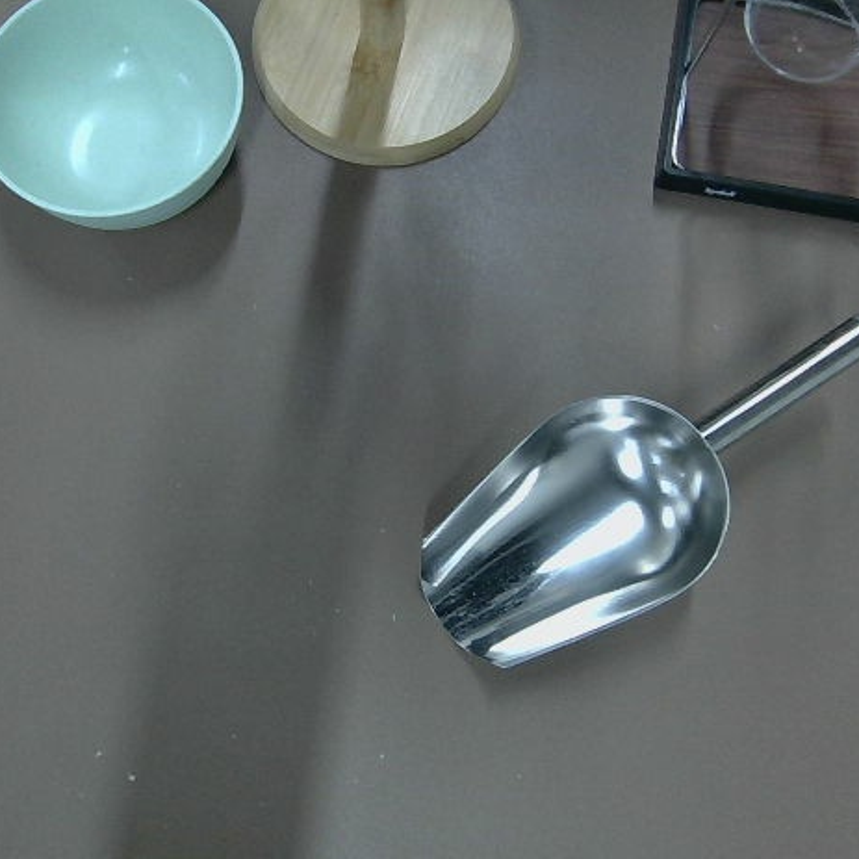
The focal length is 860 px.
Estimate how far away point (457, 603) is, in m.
0.406
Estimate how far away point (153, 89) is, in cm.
47.5
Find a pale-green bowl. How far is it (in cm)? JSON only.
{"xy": [108, 88], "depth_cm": 47.3}
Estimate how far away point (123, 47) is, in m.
0.467
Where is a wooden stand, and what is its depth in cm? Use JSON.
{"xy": [384, 65], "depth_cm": 47.3}
